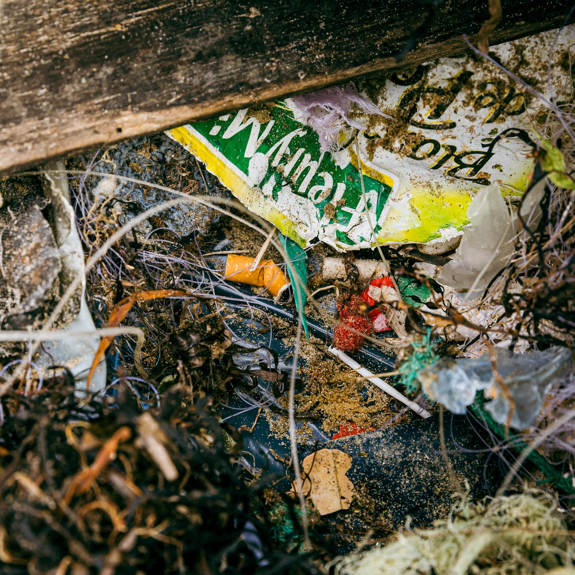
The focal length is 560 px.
(1) So how long's the pale plastic bag scrap near (71, 271)?
Solution: around 7.2 cm
(2) How wide must the gripper open to fit around the green plastic shard near (302, 276)?
Solution: around 0.6 cm
(3) If you measured from the camera, would the green plastic shard near (302, 276) or the pale plastic bag scrap near (71, 271) be closer?
Solution: the pale plastic bag scrap
